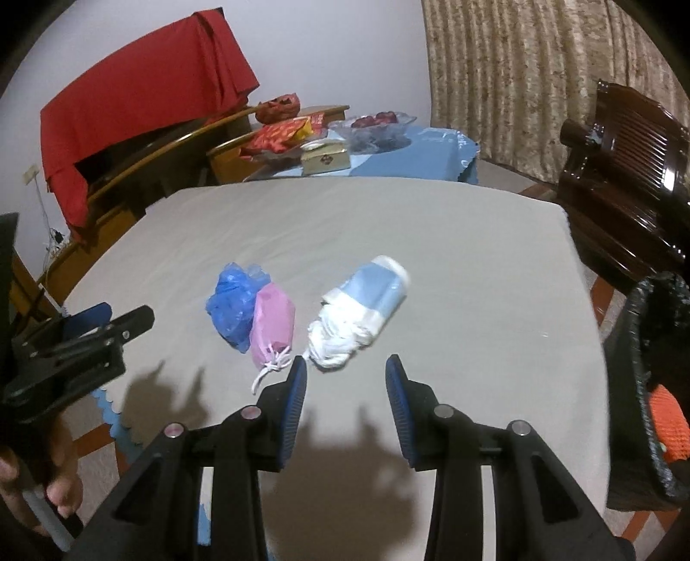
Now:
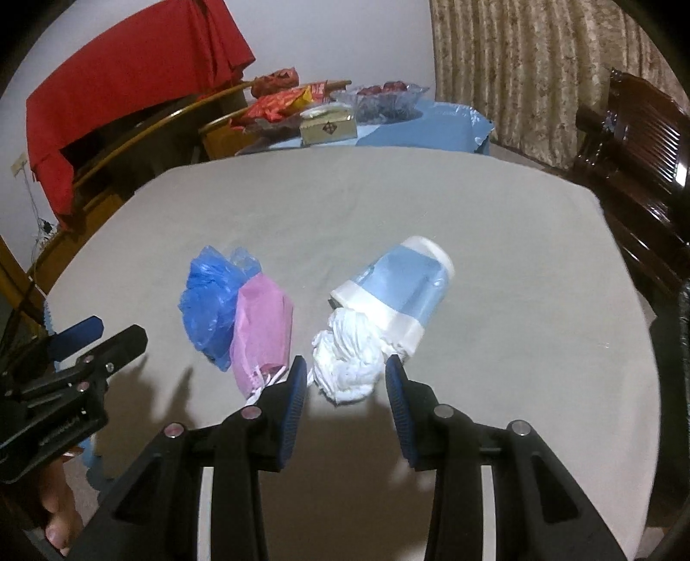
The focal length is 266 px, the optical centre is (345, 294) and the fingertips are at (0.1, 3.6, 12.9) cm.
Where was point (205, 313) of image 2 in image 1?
[232, 309]
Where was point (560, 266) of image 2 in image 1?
[518, 275]
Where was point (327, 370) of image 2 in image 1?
[317, 346]
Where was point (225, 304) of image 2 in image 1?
[247, 303]
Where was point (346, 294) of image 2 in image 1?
[332, 297]
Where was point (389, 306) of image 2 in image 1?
[361, 304]
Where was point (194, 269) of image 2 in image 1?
[222, 279]
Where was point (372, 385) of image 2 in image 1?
[347, 354]
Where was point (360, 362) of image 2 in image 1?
[338, 338]
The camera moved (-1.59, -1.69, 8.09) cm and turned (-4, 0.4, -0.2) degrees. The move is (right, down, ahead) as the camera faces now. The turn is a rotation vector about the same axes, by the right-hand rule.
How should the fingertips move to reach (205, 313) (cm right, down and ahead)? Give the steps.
In image 1: (232, 309)
Lens distortion: too large to triangulate
Estimated depth ≈ 18.0 cm
Right of the camera ≈ -10.6 cm
Down from the camera ≈ 1.5 cm
From the fingertips = (right, down, depth) − fingertips = (-10.6, 1.5, 18.0) − (0.1, 3.6, 12.9) = (-10.7, -2.1, 5.1) cm
If I closed now, would that point be between the fingertips? no
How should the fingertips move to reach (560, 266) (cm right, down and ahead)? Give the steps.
In image 1: (518, 275)
Lens distortion: too large to triangulate
Estimated depth ≈ 20.4 cm
Right of the camera ≈ 22.0 cm
Down from the camera ≈ -2.8 cm
From the fingertips = (right, down, depth) − fingertips = (22.0, -2.8, 20.4) − (0.1, 3.6, 12.9) = (21.9, -6.4, 7.5) cm
If I closed now, would that point be between the fingertips? no
